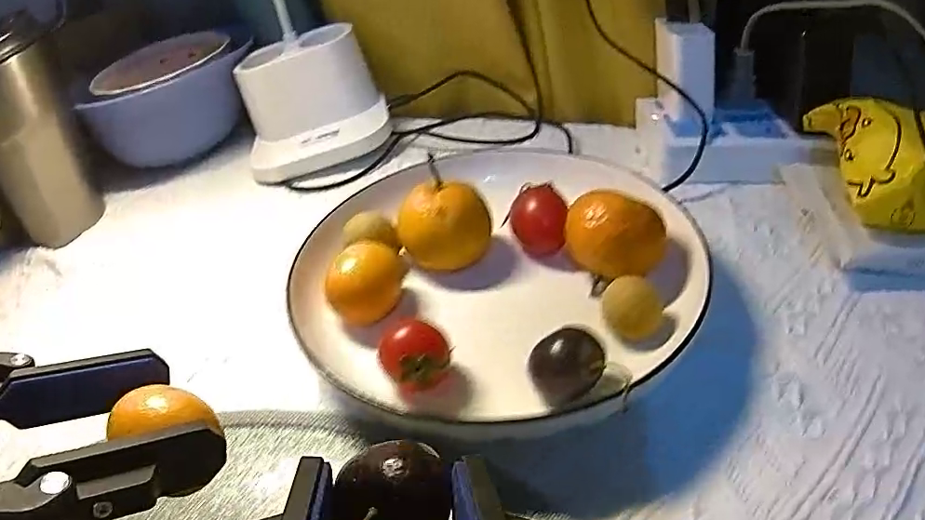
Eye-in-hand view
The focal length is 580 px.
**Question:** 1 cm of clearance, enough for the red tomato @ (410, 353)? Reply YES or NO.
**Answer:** NO

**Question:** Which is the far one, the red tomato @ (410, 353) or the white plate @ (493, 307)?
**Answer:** That's the white plate.

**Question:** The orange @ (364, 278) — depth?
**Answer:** The camera is 0.231 m from the orange @ (364, 278).

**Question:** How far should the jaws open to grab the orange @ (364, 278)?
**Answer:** It's about 0.031 m across.

